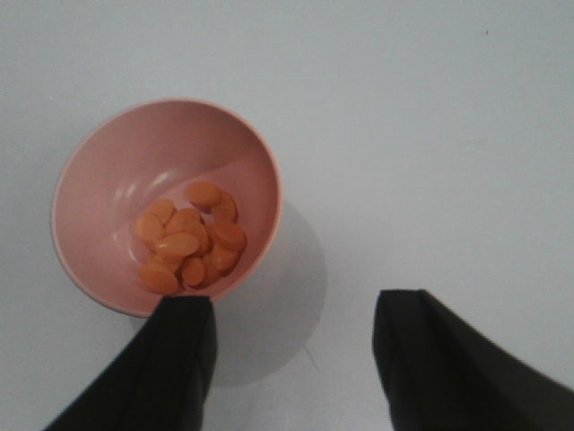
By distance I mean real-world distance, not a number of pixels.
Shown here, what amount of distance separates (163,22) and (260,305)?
0.824 feet

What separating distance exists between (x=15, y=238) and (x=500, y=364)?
1.104 ft

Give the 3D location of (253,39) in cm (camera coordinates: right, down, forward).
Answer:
(-3.1, -13.7, 36.4)

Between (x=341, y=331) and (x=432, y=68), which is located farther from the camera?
(x=432, y=68)

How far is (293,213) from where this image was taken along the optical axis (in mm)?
315

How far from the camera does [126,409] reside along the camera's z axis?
7.2cm

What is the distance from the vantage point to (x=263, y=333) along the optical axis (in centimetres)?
28.9

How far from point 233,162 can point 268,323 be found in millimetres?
113

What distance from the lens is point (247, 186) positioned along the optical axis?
0.307m

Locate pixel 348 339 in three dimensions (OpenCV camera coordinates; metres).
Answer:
(0.038, 0.086, 0.286)

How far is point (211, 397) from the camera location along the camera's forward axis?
0.913 feet

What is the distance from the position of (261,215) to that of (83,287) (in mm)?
114

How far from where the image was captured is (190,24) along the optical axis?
373mm

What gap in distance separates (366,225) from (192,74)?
185 millimetres

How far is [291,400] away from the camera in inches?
10.87

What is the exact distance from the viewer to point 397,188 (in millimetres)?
317

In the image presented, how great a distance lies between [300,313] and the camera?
29.2cm

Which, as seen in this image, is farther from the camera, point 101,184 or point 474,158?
point 474,158

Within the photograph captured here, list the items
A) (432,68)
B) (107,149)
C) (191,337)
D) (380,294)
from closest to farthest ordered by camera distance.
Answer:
(191,337)
(380,294)
(107,149)
(432,68)

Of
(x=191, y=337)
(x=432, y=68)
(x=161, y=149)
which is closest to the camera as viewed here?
(x=191, y=337)

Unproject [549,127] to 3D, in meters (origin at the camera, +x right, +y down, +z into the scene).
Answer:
(0.191, -0.058, 0.327)

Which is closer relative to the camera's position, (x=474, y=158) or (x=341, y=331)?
(x=341, y=331)

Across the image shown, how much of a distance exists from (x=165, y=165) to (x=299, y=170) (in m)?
0.096
